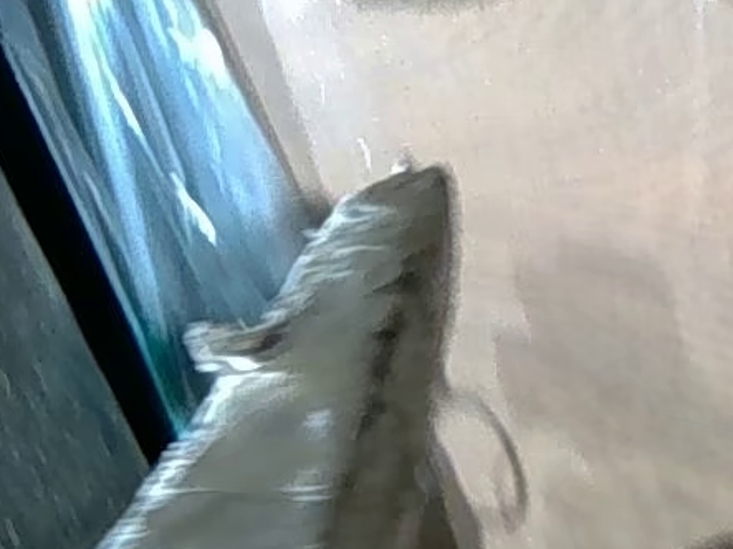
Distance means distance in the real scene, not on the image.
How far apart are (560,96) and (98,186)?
301 millimetres

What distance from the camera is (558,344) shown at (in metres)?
0.493

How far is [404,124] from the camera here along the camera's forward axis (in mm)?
507

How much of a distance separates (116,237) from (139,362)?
10.3 centimetres

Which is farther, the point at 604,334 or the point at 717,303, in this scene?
the point at 604,334

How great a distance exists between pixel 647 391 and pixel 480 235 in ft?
0.351

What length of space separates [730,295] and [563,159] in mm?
89

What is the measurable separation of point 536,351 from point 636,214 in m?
0.117

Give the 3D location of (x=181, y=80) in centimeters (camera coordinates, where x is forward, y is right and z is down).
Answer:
(59.6, -9.1, -10.0)

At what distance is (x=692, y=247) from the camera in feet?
1.291

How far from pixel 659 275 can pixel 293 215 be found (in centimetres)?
25.1

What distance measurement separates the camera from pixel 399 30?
1.565ft

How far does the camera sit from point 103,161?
620 millimetres

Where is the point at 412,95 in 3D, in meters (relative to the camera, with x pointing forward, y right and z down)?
(0.491, 0.022, -0.080)

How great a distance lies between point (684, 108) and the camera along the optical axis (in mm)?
365

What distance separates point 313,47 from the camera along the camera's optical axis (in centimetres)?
53.6

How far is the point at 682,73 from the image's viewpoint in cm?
35.9

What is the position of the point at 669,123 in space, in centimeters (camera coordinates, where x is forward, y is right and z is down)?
(37.4, 10.8, -5.5)

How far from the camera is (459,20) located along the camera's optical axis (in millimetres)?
441
